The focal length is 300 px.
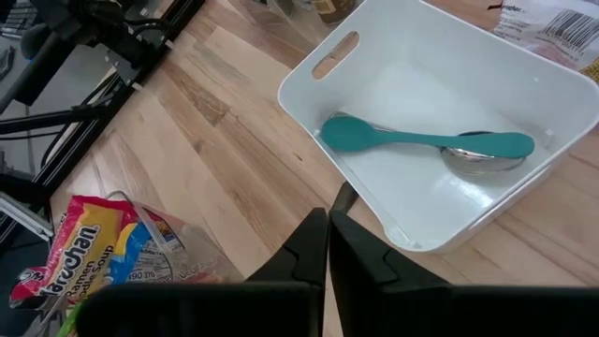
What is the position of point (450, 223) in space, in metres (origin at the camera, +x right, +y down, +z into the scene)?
(0.121, 0.042, 0.243)

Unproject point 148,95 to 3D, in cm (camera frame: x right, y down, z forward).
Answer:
(-29.2, -14.5, 58.2)

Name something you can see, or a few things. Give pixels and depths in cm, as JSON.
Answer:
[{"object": "teal spoon", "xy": [426, 140], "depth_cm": 25.7}]

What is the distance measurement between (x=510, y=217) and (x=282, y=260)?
227 mm

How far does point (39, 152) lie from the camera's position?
2.418 ft

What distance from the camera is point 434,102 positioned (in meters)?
0.285

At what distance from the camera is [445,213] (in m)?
0.248

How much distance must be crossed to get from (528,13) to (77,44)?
25.11 inches

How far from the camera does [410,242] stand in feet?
0.827

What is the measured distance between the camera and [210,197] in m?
0.394

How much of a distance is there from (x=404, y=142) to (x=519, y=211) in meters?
0.100

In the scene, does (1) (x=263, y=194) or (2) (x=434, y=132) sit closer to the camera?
(2) (x=434, y=132)

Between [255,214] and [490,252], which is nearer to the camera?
[490,252]

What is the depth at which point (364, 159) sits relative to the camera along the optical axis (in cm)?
30.1

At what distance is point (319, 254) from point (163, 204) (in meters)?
0.420

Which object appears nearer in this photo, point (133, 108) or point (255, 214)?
point (255, 214)

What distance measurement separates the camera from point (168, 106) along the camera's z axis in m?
0.533

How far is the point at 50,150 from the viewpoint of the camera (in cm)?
70.9
